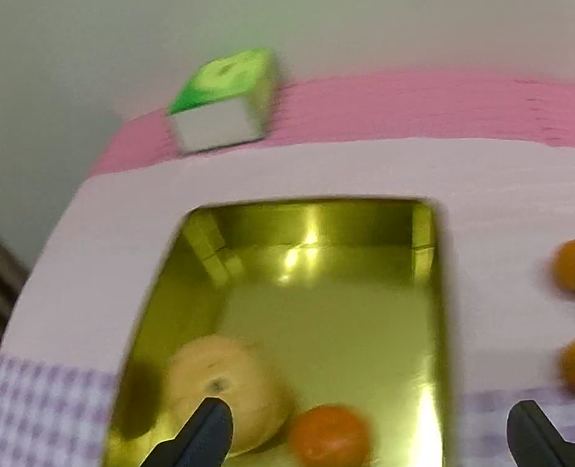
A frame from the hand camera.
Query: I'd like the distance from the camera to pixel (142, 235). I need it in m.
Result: 0.343 metres
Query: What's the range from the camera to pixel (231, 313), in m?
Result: 0.257 metres
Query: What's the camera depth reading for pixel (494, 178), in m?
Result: 0.288 metres
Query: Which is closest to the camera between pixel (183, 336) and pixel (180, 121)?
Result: Pixel (183, 336)
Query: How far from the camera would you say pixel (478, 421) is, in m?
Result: 0.168 metres
